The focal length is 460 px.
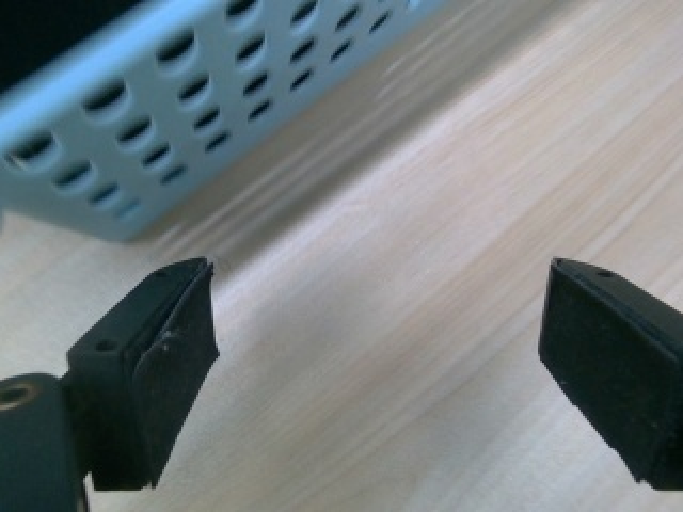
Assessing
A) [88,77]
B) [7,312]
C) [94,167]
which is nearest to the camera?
[88,77]

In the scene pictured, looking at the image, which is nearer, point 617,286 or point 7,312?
point 617,286

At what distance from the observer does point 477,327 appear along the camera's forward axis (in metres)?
0.15

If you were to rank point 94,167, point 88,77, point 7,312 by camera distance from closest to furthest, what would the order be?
point 88,77, point 94,167, point 7,312

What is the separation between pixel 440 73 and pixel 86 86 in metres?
0.13

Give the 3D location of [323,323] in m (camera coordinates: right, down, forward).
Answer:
(-0.006, 0.021, 0.146)

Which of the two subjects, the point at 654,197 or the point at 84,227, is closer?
the point at 84,227

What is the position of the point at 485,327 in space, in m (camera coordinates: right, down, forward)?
(0.047, 0.023, 0.151)

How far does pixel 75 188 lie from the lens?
0.10 m

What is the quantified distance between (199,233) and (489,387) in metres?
0.10

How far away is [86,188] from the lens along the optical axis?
3.85 inches

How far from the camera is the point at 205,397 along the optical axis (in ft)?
0.46

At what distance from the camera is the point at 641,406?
72 millimetres

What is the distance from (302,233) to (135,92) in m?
0.07

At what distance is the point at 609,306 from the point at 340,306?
8.3cm

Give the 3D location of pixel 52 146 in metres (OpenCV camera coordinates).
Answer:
(-0.052, -0.020, 0.082)

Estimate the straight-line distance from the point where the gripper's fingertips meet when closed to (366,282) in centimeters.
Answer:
3.6

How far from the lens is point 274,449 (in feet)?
0.46

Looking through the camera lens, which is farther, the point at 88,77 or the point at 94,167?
the point at 94,167

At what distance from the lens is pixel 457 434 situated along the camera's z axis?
145mm

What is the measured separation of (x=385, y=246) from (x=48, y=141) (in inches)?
3.88

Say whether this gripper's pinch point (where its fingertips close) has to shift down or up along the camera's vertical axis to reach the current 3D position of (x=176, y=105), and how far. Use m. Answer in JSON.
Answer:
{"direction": "up", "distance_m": 0.039}

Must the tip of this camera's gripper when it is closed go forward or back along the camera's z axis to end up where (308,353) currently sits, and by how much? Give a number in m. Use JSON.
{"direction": "forward", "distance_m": 0.031}

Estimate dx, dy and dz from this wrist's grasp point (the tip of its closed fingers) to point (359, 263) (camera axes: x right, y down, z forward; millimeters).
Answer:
(-2, -5, 36)

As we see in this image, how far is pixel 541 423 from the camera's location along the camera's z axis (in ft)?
0.49

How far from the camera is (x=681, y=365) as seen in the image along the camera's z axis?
0.211 feet

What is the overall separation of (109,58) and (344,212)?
9.4 cm
